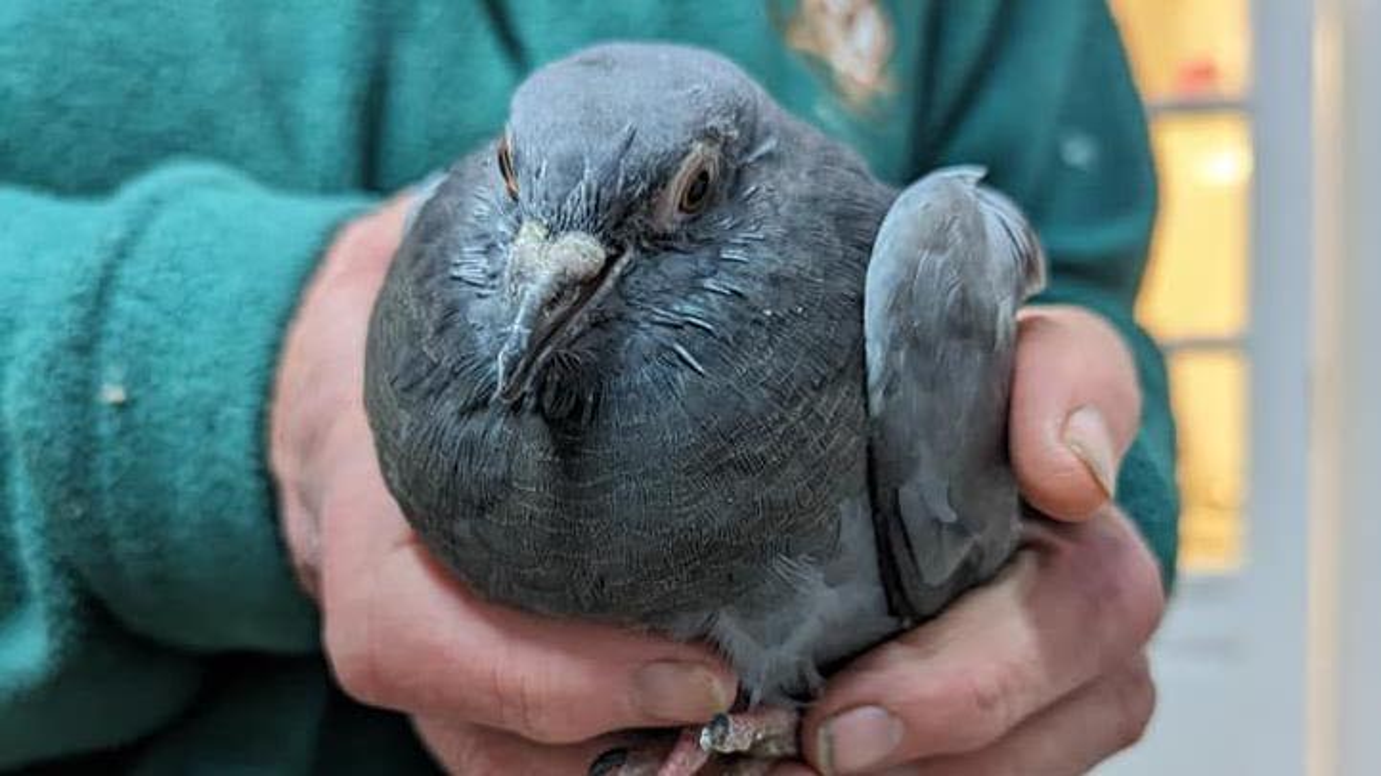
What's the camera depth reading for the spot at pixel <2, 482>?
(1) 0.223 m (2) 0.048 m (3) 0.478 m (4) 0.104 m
3
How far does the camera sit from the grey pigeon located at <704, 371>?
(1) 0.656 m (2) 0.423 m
2
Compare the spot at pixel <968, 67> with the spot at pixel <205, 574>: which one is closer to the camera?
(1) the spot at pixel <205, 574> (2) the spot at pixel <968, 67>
1
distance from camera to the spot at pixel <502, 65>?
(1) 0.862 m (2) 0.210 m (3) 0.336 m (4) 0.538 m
4
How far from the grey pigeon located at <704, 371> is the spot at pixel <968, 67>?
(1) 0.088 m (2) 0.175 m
2
